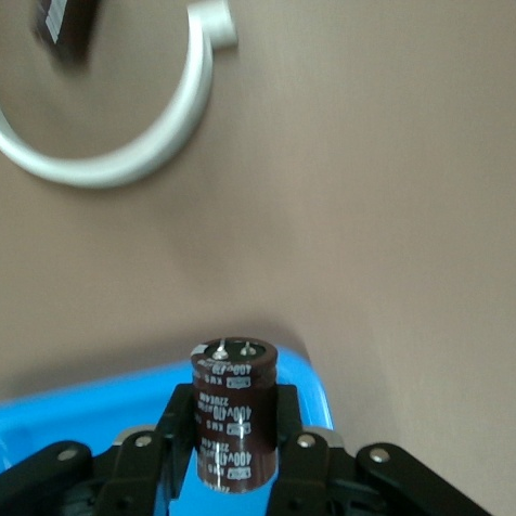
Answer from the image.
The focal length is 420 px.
Seen from the camera, the dark brown capacitor lies at a depth of 13.3cm.
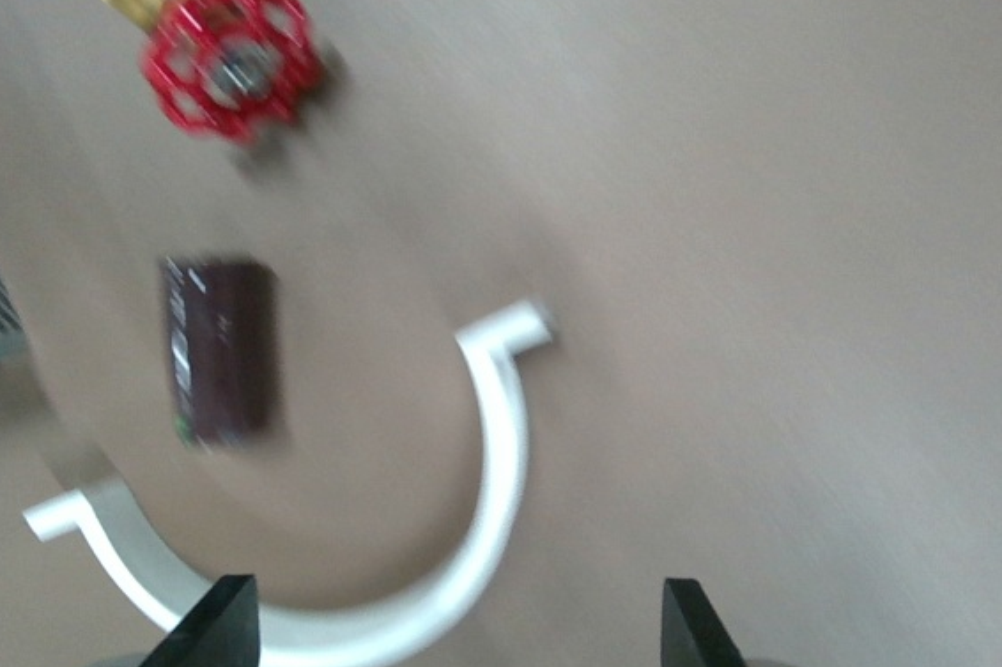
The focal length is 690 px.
Seen from the camera, the red-handled brass valve lies at a depth of 19.1cm.
